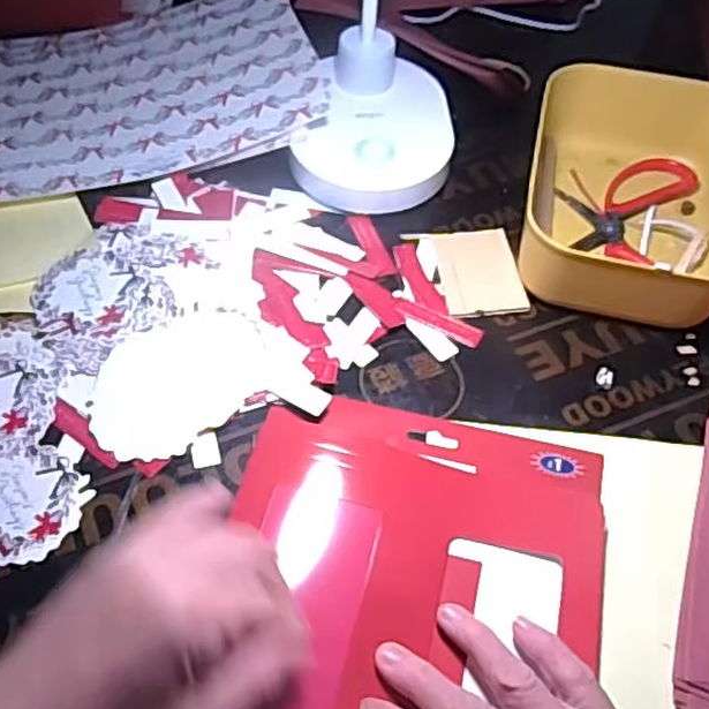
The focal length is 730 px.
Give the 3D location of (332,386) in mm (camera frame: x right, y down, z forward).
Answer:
(-15, 22, 441)

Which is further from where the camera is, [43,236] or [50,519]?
[43,236]

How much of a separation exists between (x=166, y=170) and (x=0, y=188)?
11.7 cm

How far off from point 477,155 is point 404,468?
0.28 m

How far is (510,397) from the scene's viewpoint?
1.473 feet

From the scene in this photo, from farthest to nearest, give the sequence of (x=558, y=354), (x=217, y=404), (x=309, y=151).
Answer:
1. (x=309, y=151)
2. (x=558, y=354)
3. (x=217, y=404)

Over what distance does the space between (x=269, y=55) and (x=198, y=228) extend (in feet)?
0.56

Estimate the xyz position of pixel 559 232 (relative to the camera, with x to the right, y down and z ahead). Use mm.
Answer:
(139, -79, 534)

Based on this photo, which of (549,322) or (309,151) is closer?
(549,322)

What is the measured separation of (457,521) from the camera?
15.55 inches

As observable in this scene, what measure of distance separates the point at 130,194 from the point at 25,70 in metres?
0.18

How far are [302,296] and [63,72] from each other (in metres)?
0.30

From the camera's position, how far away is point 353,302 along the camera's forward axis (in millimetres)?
487

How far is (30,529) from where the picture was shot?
14.74 inches

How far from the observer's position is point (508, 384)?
45.5 cm

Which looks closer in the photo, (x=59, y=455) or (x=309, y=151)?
(x=59, y=455)

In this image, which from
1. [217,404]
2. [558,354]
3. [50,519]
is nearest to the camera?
[50,519]

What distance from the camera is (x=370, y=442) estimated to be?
0.42 m

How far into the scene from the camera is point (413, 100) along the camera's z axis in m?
0.58

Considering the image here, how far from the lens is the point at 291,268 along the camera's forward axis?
0.50 meters

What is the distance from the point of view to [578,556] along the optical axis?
0.38 meters

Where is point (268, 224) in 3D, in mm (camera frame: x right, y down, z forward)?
(-62, -86, 521)

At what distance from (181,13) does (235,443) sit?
414mm
